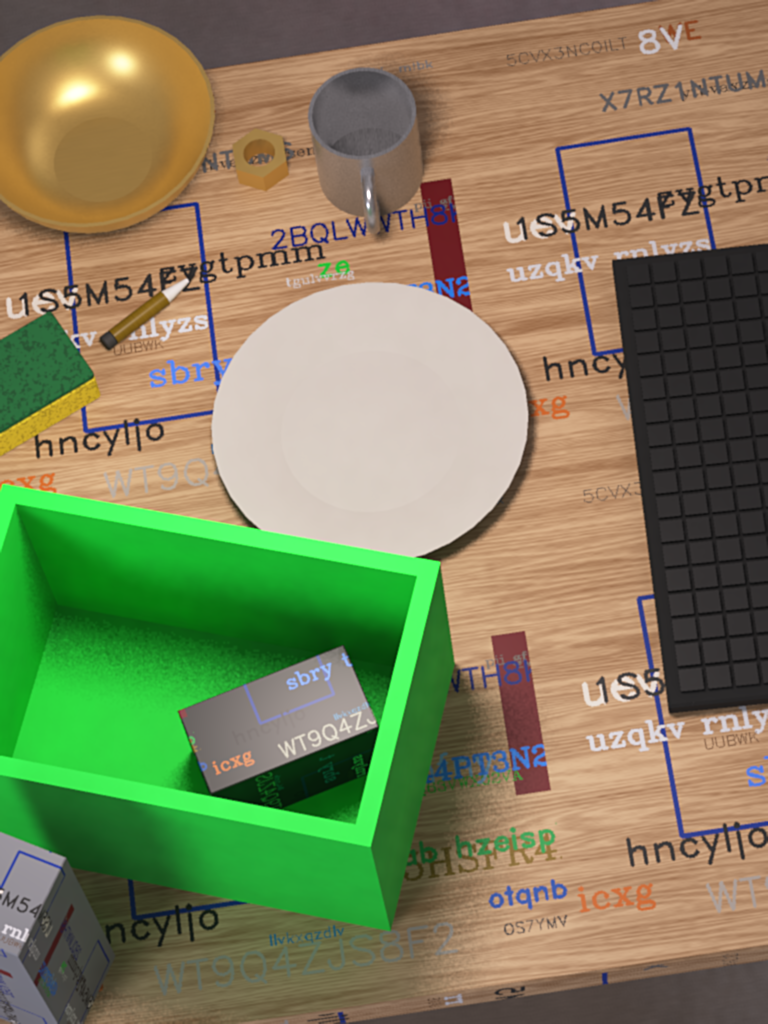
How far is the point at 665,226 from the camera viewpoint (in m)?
2.358

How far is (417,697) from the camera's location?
2072mm

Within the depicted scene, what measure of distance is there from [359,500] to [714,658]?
28.3 centimetres

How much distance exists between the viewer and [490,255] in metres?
2.359

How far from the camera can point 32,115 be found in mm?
2425

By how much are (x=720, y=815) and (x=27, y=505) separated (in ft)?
1.686

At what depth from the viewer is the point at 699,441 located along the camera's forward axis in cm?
226.4

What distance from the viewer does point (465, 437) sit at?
2.289 m

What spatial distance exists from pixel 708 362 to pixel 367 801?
477 millimetres

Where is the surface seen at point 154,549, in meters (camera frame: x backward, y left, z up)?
(-2.126, 0.154, -0.025)

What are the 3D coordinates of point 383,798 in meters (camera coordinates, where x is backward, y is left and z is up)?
(-2.004, 0.000, -0.181)

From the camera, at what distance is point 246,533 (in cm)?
208.6

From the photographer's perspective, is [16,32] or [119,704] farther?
[16,32]

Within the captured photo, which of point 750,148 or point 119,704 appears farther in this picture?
point 750,148

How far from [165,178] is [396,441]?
28.7 centimetres

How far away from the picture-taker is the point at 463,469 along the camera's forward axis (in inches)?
89.59

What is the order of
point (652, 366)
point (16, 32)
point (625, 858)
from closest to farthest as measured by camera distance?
point (625, 858) < point (652, 366) < point (16, 32)
